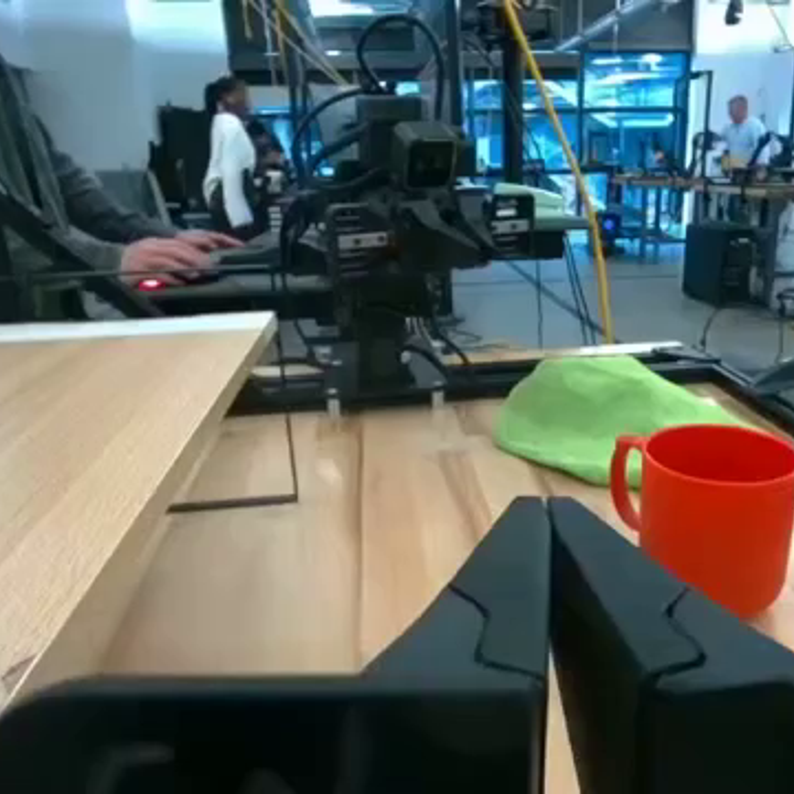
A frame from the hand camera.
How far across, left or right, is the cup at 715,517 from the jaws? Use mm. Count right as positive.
105
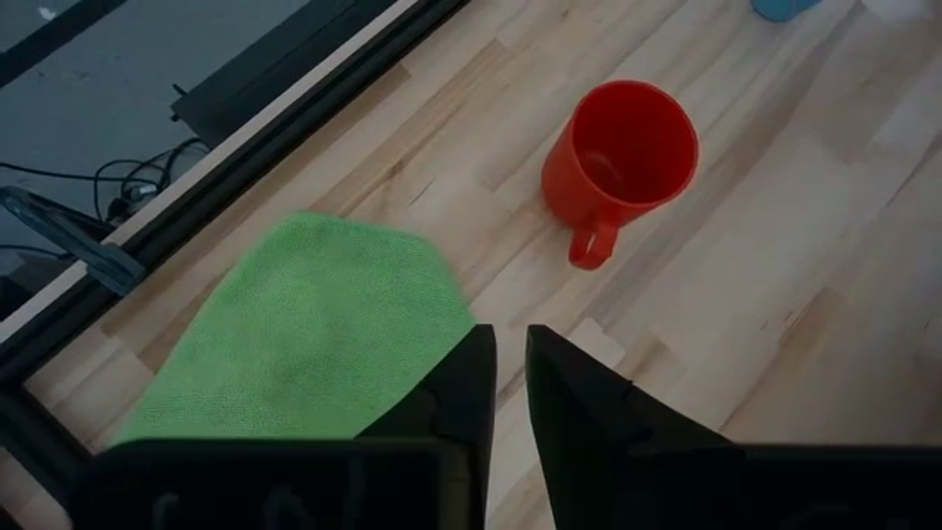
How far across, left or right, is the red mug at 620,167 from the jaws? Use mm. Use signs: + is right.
105
